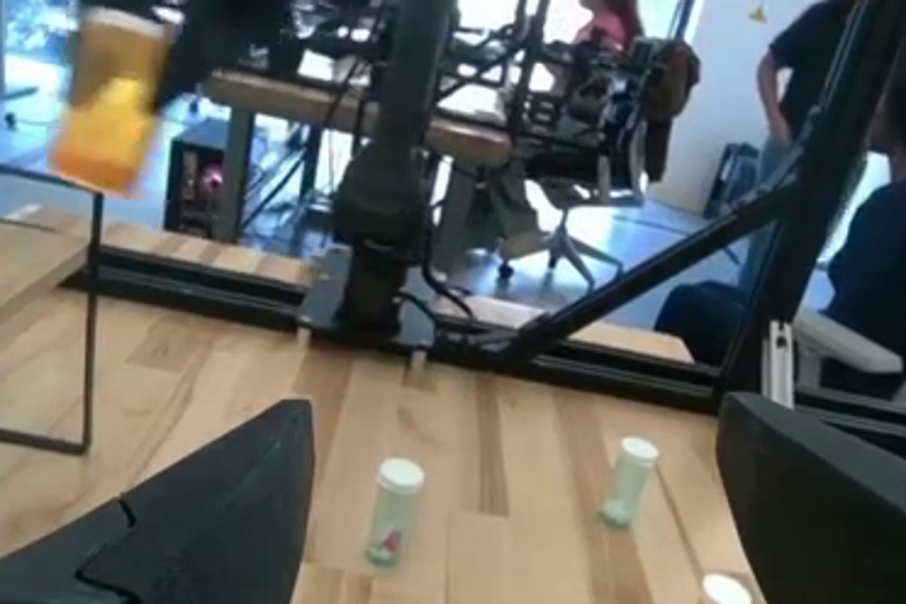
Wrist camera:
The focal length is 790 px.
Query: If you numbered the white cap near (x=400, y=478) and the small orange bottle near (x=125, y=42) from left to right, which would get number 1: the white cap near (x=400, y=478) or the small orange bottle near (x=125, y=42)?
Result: The small orange bottle
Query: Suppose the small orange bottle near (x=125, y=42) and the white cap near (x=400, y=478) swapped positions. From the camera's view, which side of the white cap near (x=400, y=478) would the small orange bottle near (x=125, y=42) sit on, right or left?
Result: Right
